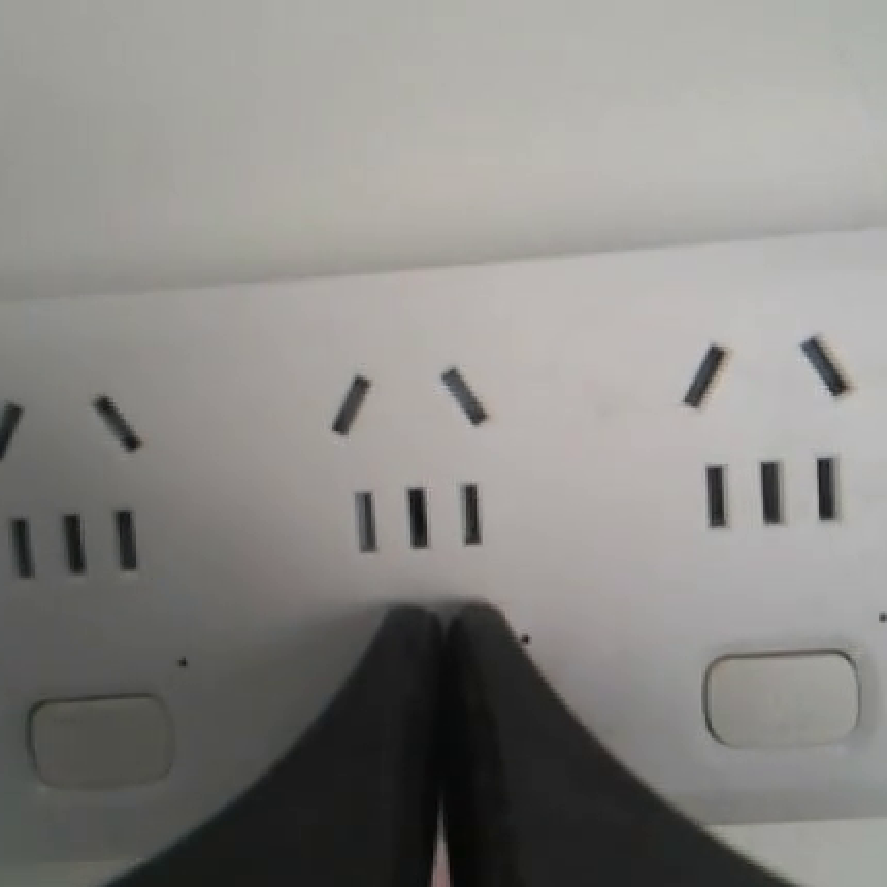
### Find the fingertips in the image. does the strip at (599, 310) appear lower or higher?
higher

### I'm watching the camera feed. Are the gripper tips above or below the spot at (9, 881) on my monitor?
above

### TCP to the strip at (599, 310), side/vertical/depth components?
right 1.8 centimeters; up 4.8 centimeters; forward 1.3 centimeters

